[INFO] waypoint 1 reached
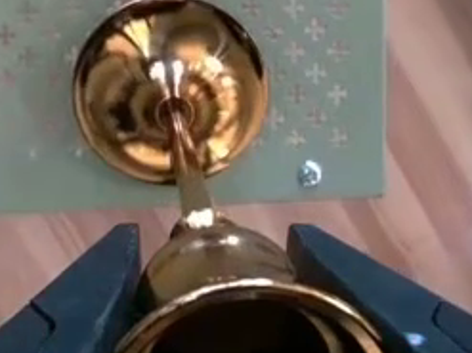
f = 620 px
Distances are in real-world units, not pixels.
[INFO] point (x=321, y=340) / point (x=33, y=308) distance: 35 mm
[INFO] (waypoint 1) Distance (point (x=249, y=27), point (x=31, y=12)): 78 mm
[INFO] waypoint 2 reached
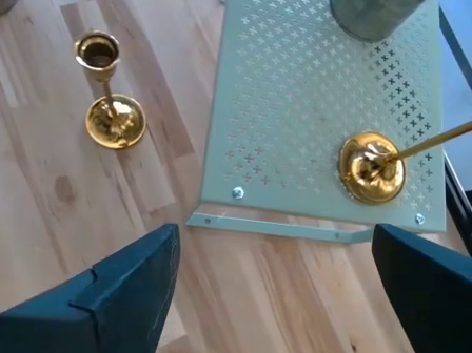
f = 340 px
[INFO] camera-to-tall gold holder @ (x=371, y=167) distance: 286 mm
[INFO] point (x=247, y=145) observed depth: 283 mm
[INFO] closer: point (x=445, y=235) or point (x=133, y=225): point (x=133, y=225)
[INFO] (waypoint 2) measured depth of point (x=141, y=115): 415 mm
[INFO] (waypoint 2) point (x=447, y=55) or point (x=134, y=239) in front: point (x=134, y=239)
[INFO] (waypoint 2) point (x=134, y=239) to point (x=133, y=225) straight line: 16 mm
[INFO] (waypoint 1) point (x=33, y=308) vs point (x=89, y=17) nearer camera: point (x=33, y=308)
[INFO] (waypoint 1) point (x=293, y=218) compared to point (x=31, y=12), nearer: point (x=31, y=12)
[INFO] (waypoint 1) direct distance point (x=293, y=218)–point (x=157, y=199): 183 mm
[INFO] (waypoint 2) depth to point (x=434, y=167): 319 mm
